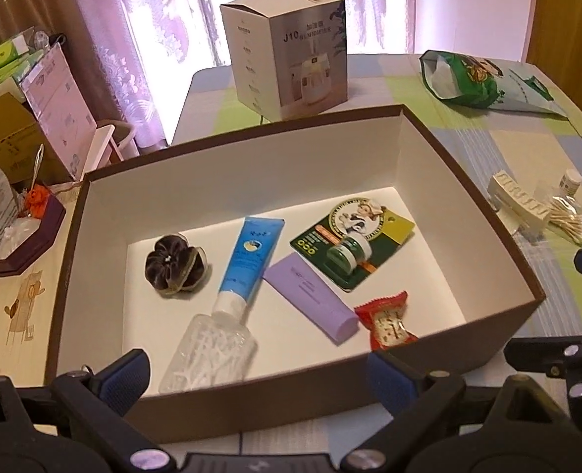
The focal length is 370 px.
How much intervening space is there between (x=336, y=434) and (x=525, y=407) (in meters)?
0.230

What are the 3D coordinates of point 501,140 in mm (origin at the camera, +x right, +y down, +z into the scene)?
(338, -157, 510)

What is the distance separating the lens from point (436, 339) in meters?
0.203

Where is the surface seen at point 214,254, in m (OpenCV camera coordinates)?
(-0.085, 0.020, 0.405)

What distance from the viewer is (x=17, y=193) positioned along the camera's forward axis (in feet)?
2.918

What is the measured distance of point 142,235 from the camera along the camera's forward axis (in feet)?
1.381

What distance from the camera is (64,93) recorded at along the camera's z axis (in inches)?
41.44

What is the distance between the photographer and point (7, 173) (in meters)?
0.912

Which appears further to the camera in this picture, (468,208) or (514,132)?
(514,132)

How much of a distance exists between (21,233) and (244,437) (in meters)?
0.871

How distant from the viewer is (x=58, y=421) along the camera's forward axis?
0.246ft

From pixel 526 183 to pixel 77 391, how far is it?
554 millimetres

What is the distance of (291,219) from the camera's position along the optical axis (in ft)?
1.412

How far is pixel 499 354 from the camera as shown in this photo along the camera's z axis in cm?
30.1

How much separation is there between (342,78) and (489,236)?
0.386 metres

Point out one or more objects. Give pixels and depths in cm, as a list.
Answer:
- blue tube (249, 258): 37.5 cm
- purple tube (311, 293): 33.8 cm
- brown box (247, 407): 22.4 cm
- dark hair scrunchie (173, 268): 35.1 cm
- red candy wrapper (386, 326): 30.4 cm
- small jar (353, 243): 36.2 cm

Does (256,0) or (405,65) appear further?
(405,65)
